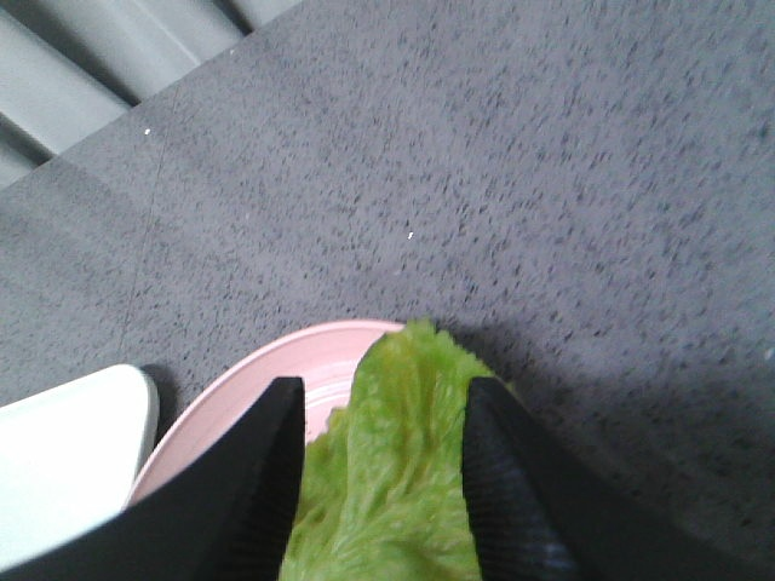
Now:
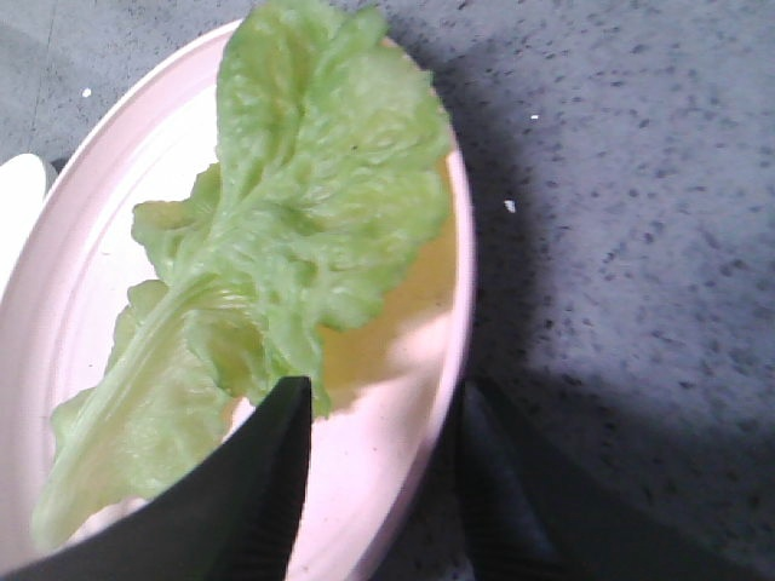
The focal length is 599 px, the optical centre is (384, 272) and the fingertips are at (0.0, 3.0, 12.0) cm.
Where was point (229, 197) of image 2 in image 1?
[356, 511]
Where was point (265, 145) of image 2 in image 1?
[394, 469]
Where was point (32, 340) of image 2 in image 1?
out of view
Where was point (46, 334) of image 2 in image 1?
out of view
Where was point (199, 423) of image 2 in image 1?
out of view
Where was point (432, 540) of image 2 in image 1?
out of view
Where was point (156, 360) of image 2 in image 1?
out of view
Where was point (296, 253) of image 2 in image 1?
out of view
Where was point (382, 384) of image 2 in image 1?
out of view
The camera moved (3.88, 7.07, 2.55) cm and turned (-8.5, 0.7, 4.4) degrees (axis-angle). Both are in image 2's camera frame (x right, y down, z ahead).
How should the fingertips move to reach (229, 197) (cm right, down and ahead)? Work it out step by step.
Match in image 1: (356, 511)
Lens distortion: small
Corrected for the turn = (356, 511) rotated by (8.5, -0.7, -4.4) degrees = (364, 415)
Parallax in y = 415 - 197 = 218 px
Pixels from centre = 415 - 272 = 143 px
Depth = (focal length * move down - pixels from centre * move ahead) / parallax = (599 * 7.07 - 143 * 2.55) / 218 = (4234.93 - 364.65) / 218 = 3870.28 / 218 = 17.8 cm
Right of the camera = (x - centre x) * depth / focal length = (229 - 384) * 17.8 / 599 = -4.6 cm
Down from the camera = (y - centre y) * depth / focal length = (197 - 272) * 17.8 / 599 = -2.2 cm
Offset = (right, down, depth) - fingertips = (-4.6, -2.2, 17.8) - (0.0, 3.0, 12.0) = (-4.6, -5.2, 5.8) cm
Would the fingertips close on that exact spot? no
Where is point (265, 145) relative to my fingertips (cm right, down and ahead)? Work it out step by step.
Match in image 1: (394, 469)
Lens distortion: small
Corrected for the turn = (394, 469) rotated by (8.5, -0.7, -4.4) degrees = (398, 373)
Parallax in y = 373 - 145 = 228 px
Pixels from centre = 373 - 272 = 101 px
Depth = (focal length * move down - pixels from centre * move ahead) / parallax = (599 * 7.07 - 101 * 2.55) / 228 = (4234.93 - 257.55) / 228 = 3977.38 / 228 = 17.4 cm
Right of the camera = (x - centre x) * depth / focal length = (265 - 384) * 17.4 / 599 = -3.5 cm
Down from the camera = (y - centre y) * depth / focal length = (145 - 272) * 17.4 / 599 = -3.7 cm
Offset = (right, down, depth) - fingertips = (-3.5, -3.7, 17.4) - (0.0, 3.0, 12.0) = (-3.5, -6.7, 5.4) cm
Would the fingertips close on that exact spot? no
